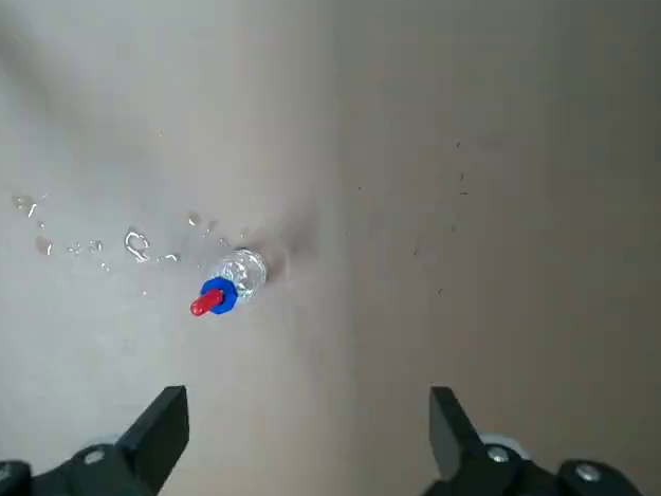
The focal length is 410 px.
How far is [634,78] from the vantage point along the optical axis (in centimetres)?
43.7

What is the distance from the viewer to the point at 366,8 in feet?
1.44

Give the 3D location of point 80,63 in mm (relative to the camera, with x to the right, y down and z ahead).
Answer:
(-285, -210, 466)

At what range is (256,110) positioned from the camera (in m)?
0.46

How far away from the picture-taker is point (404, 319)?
0.50m

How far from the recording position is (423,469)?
531 mm

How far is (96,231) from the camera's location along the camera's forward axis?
19.68 inches

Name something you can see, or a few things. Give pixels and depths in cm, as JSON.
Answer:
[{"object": "dropper bottle", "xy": [228, 285], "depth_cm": 39.8}]

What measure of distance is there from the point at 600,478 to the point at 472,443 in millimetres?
27

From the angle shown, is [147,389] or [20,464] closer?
[20,464]

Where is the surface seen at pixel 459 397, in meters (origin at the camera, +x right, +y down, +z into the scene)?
(0.163, 0.188, 0.511)

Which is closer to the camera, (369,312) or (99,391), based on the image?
(369,312)

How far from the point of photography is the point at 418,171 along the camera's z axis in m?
0.47

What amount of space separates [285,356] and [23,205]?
36.9 cm

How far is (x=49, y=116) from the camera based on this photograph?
0.48 metres

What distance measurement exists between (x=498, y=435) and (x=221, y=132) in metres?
0.51

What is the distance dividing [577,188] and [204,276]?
45.0cm

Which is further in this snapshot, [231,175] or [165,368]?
[165,368]
